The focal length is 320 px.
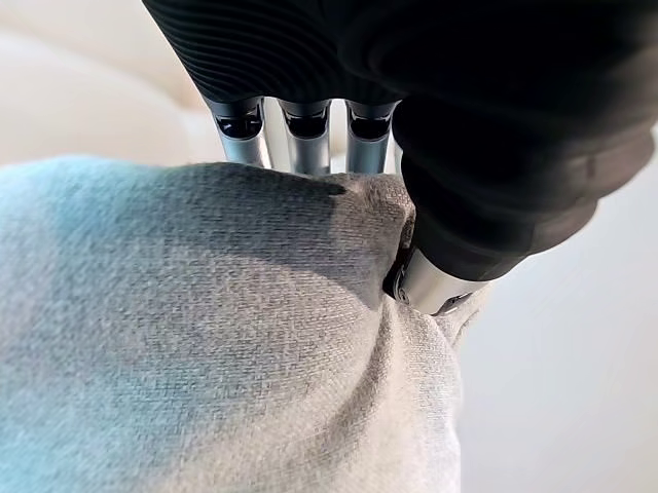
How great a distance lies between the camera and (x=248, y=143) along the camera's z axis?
0.382 ft

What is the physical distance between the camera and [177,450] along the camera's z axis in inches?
3.73

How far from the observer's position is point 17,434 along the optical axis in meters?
0.10

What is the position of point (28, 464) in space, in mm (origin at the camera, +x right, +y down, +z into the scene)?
(-101, 66, 103)

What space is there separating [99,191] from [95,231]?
0.044ft

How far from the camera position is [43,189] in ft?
0.34

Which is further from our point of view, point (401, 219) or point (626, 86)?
point (401, 219)

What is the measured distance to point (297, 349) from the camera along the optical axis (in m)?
0.07

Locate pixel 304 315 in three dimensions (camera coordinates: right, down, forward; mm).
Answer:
(-7, 12, 75)

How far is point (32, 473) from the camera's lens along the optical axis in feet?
0.34

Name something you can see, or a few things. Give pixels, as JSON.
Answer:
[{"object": "grey fabric", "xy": [207, 329]}]

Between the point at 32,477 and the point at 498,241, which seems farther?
the point at 32,477

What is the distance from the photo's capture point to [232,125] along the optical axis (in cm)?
10.6

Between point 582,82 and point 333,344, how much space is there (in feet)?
0.21

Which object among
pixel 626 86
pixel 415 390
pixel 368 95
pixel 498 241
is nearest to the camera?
pixel 626 86

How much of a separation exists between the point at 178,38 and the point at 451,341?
0.13 meters

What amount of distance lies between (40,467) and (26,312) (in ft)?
0.17

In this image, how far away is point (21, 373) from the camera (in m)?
0.10
